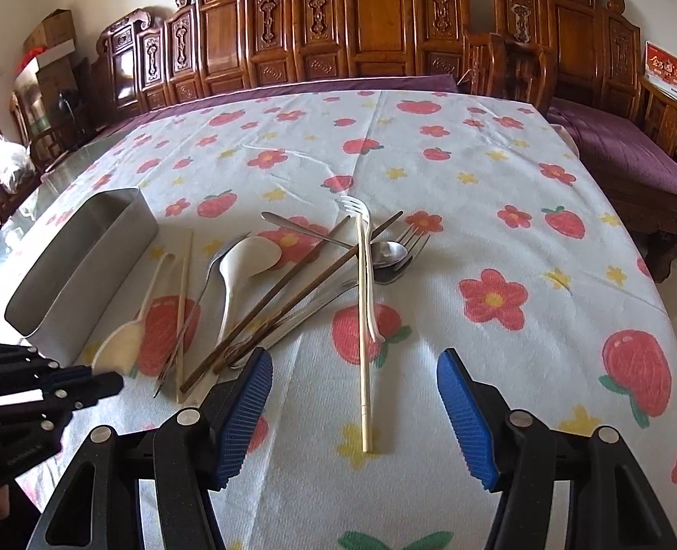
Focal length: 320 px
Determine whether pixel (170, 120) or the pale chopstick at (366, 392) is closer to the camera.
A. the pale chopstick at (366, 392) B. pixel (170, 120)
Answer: A
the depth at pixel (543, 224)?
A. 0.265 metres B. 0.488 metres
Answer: A
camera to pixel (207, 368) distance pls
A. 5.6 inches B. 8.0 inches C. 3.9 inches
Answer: B
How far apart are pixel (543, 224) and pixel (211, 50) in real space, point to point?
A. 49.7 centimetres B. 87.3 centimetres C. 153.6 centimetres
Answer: C
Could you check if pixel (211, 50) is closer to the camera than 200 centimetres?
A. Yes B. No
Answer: A
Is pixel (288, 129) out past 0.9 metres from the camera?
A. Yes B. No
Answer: B
